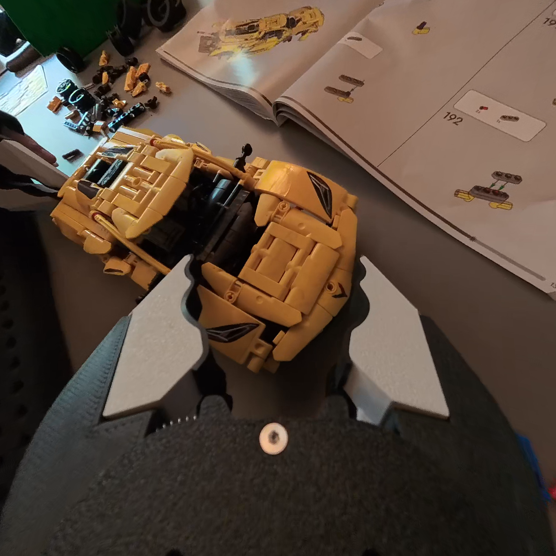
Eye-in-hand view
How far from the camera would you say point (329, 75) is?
19.3 centimeters
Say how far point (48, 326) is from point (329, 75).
33.0 centimeters
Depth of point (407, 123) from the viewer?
17.5 centimeters
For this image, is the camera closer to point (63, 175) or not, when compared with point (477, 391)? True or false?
false
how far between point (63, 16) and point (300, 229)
56.7 centimeters
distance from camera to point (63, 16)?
36.7 centimeters
